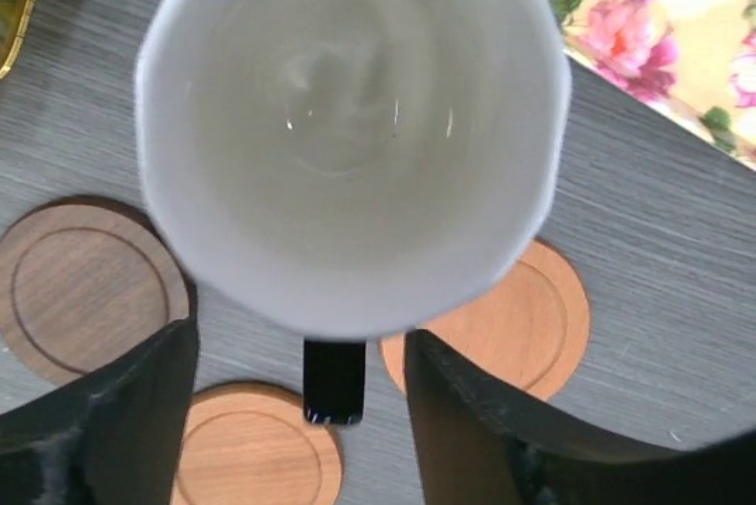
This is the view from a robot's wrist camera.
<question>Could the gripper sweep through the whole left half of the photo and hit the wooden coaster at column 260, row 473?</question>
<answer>yes</answer>
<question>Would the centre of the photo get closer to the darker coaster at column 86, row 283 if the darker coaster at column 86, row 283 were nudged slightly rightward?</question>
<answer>yes</answer>
